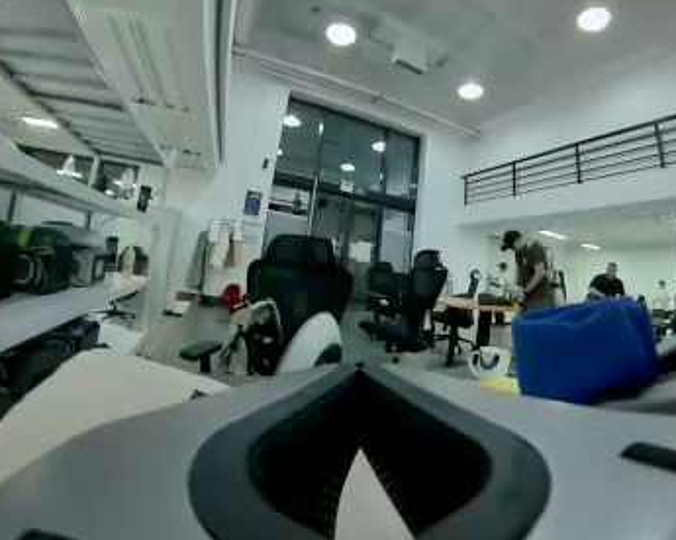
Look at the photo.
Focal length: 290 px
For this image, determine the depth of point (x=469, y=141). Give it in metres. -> around 6.697 metres
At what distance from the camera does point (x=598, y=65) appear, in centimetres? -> around 362.5 centimetres
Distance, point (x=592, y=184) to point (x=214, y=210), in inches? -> around 262.6 inches
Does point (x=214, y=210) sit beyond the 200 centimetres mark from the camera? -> yes
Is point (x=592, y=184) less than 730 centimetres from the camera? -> yes
